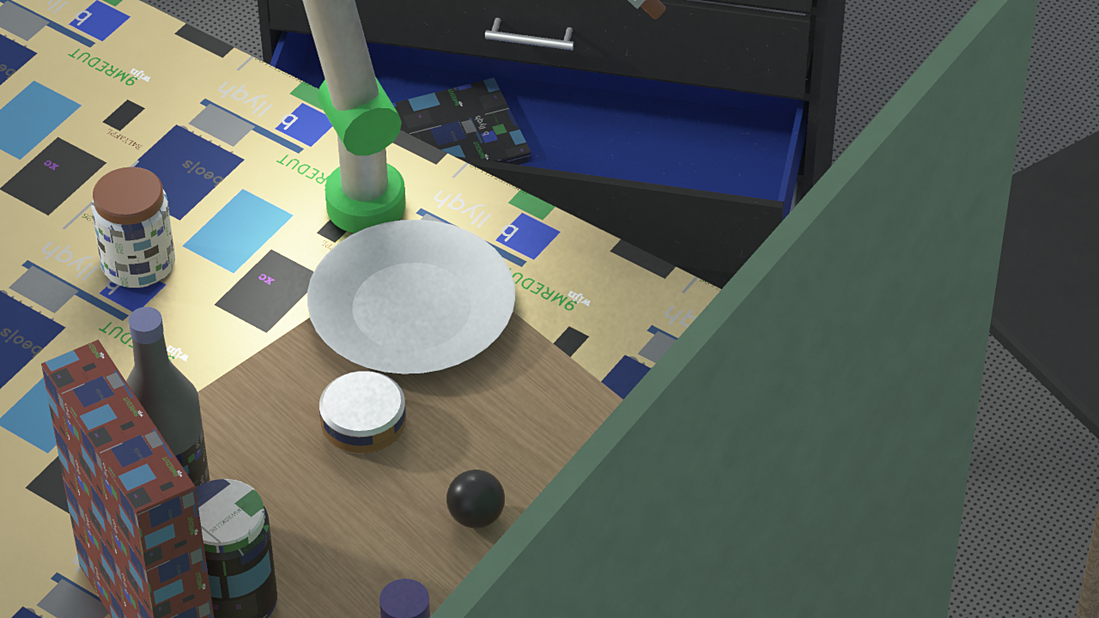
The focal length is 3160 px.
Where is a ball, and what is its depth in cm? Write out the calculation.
Location: (476, 499)
Edges: (446, 499), (504, 499)
Size in pixels = 504 - 446 = 58 px
True size ≈ 5.5 cm
Distance from the camera = focal length × true size / size in pixels = 3160 × 5.5 / 58 = 299.7 cm
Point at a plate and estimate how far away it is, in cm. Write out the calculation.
Location: (410, 296)
Edges: (307, 296), (514, 296)
Size in pixels = 514 - 307 = 207 px
True size ≈ 21.2 cm
Distance from the camera = focal length × true size / size in pixels = 3160 × 21.2 / 207 = 323.6 cm
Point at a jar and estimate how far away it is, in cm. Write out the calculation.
Location: (237, 549)
Edges: (205, 553), (271, 544)
Size in pixels = √((271 - 205)² + (553 - 544)²) = 67 px
True size ≈ 6.3 cm
Distance from the camera = focal length × true size / size in pixels = 3160 × 6.3 / 67 = 297.1 cm
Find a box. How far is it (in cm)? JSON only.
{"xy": [125, 493], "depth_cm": 270.8}
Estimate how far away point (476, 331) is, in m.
3.212
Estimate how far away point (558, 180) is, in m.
4.058
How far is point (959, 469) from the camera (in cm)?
320.1
